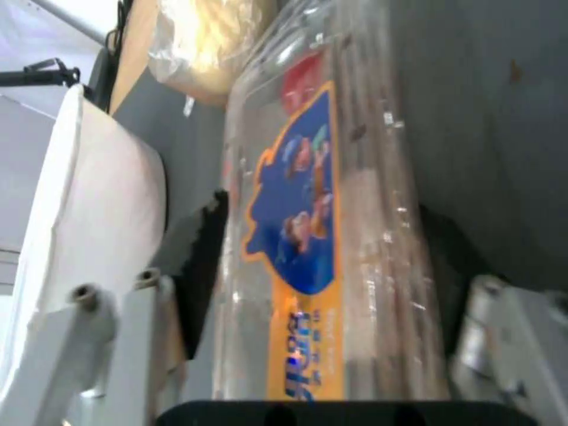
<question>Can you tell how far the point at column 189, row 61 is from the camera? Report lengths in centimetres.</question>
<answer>About 21.7 cm.</answer>
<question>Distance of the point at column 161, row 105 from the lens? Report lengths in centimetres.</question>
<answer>About 35.9 cm.</answer>
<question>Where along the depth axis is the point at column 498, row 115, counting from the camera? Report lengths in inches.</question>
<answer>About 4.2 in.</answer>
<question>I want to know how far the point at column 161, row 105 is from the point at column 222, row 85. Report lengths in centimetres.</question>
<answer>About 17.8 cm.</answer>
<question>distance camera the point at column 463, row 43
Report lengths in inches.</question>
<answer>About 4.7 in.</answer>
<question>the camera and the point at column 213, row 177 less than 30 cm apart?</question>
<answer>Yes.</answer>
